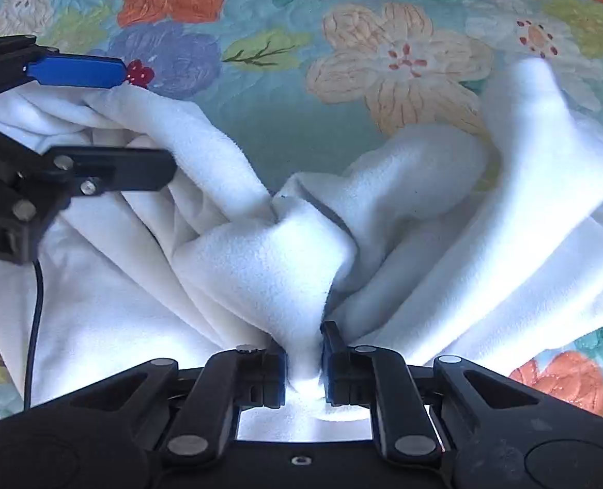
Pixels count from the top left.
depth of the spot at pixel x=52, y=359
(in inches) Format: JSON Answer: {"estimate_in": 7.0}
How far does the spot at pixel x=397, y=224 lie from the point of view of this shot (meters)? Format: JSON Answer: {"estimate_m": 0.164}
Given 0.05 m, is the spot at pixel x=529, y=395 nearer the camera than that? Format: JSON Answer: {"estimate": false}
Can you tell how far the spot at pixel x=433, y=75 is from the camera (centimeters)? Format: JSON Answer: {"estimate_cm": 26.0}
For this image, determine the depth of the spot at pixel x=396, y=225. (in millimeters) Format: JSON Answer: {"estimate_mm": 164}
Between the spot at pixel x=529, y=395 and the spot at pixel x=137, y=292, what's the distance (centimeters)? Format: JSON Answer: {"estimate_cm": 18.2}
